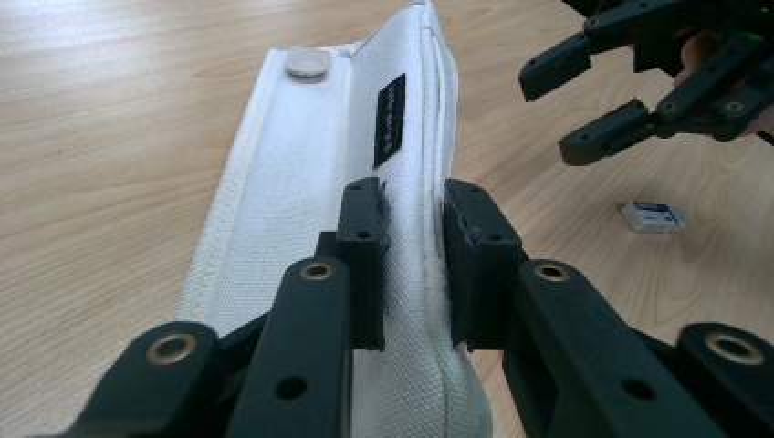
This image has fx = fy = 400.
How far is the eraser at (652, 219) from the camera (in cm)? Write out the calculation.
True size ≈ 2.1 cm
Edges: (652, 203), (652, 232)
Size in the image = 232 - 203 = 29 px
Depth = focal length × true size / size in the image = 400 × 2.1 / 29 = 29.0 cm
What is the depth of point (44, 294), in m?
0.149
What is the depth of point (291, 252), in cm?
17.6
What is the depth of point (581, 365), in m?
0.053
